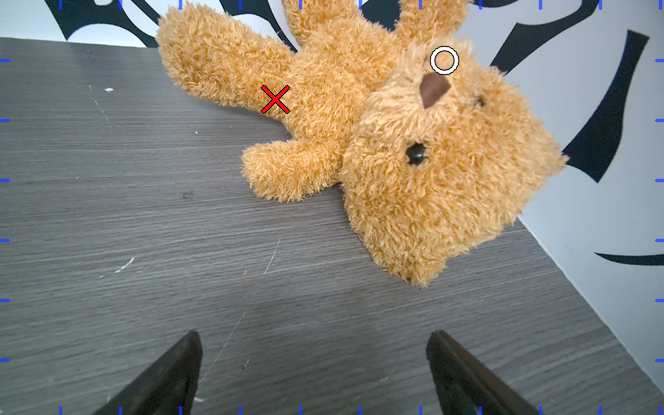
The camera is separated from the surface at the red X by 215 millimeters.
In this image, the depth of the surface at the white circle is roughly 125 millimeters.
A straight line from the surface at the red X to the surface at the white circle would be 142 millimeters long.
